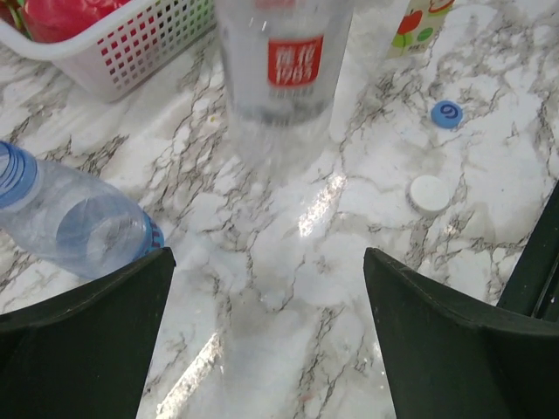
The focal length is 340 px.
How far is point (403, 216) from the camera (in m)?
0.325
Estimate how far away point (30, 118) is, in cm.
35.2
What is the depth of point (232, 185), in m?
0.331
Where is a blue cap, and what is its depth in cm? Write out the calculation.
Location: (447, 113)
Opposite edges: (431, 114), (462, 114)
Size in pixels = 462 - 431 = 31 px
Physical size ≈ 3.2 cm
Distance from the camera = focal length * physical size / size in pixels = 340 * 3.2 / 31 = 35.1 cm
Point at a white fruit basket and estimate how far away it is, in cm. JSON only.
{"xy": [113, 56], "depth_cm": 30.3}
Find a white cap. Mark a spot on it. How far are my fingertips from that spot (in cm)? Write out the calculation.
Where the fingertips would meet: pixel (267, 256), depth ≈ 14.9 cm
White cap: pixel (430, 196), depth ≈ 32.3 cm
Forward = object depth - fingertip depth = 32.3 - 14.9 = 17.4 cm
Right of the fingertips ≈ 14.7 cm
Down from the fingertips ≈ -3.5 cm
Total distance = sqrt(forward^2 + right^2 + down^2) = sqrt(17.4^2 + 14.7^2 + (-3.5)^2) = 23.0 cm
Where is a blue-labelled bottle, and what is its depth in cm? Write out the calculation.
Location: (65, 216)
Opposite edges: (50, 261), (90, 176)
Size in pixels = sqrt((90 - 50)^2 + (261 - 176)^2) = 94 px
Physical size ≈ 5.5 cm
Distance from the camera = focal length * physical size / size in pixels = 340 * 5.5 / 94 = 19.9 cm
